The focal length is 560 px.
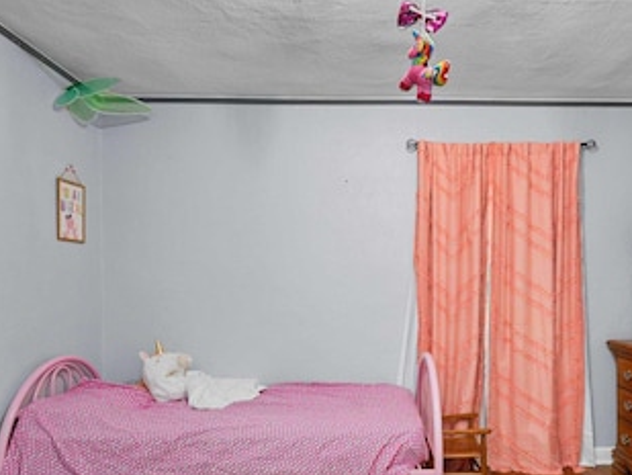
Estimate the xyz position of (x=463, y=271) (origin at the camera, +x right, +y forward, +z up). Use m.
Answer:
(1.01, 3.67, -0.23)

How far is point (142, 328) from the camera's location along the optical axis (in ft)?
12.9

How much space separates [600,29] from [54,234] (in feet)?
10.4

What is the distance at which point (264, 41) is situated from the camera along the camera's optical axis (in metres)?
3.06

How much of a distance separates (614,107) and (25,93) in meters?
3.65

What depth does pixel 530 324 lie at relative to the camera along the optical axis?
3.58 m

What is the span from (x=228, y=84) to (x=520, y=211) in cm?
208

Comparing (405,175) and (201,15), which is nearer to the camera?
(201,15)

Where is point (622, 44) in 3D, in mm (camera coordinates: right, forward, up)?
(1632, 2877, 1016)

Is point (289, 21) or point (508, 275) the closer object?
point (289, 21)

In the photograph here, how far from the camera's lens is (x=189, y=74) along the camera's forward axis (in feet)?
11.7

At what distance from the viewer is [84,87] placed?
3.49 meters

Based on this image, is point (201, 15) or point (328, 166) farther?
point (328, 166)

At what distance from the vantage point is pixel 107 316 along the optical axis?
13.0 ft

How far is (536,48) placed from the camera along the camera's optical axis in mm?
2961

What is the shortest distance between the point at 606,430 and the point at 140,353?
10.5ft

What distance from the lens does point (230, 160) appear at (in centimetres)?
398

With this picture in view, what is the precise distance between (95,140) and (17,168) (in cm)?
92

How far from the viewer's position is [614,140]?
3.75m

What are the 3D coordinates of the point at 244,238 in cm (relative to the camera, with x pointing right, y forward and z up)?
(-47, 394, -2)

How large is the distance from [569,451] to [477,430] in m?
0.92
